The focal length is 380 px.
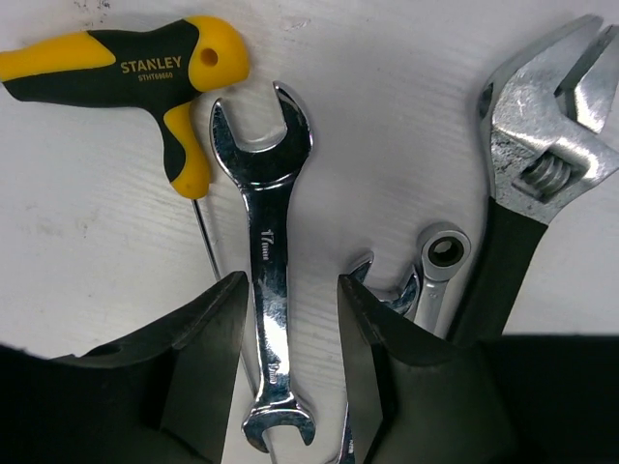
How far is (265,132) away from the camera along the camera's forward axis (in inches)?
5.09

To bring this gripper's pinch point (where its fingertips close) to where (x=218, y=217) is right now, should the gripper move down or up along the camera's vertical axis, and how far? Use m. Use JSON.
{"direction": "up", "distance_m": 0.025}

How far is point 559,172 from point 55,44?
6.34 inches

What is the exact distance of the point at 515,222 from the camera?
0.134m

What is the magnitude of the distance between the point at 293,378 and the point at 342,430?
0.045 metres

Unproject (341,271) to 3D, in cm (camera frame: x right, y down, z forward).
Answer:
(1.5, 1.3, 15.5)

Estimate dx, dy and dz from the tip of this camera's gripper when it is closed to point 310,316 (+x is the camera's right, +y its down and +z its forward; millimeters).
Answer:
(8, 18, 17)

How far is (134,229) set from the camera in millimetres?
149

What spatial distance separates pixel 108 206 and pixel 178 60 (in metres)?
0.067

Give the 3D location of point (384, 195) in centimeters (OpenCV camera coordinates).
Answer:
(2.9, -1.5, 13.9)

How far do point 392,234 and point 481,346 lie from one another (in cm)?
10.9

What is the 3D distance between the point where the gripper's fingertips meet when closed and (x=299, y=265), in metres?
0.008

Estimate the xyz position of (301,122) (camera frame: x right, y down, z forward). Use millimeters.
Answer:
(-1, -38, 125)

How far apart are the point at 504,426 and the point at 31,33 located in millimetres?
157

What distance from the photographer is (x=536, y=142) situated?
0.386 feet

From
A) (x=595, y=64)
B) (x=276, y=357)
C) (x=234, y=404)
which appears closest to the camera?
(x=595, y=64)

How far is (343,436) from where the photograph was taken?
0.203m

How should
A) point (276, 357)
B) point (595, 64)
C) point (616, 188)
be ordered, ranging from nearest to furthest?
point (595, 64) < point (616, 188) < point (276, 357)

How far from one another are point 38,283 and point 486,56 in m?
0.195

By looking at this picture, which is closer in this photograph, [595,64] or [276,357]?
[595,64]

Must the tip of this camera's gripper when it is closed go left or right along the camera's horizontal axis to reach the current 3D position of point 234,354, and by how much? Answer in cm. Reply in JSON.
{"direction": "left", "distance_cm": 1.8}

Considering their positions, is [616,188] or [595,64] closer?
[595,64]

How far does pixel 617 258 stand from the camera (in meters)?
0.147

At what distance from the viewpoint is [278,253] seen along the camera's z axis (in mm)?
148

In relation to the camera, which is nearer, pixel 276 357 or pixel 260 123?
pixel 260 123

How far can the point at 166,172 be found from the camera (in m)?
0.129

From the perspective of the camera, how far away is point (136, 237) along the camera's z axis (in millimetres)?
151
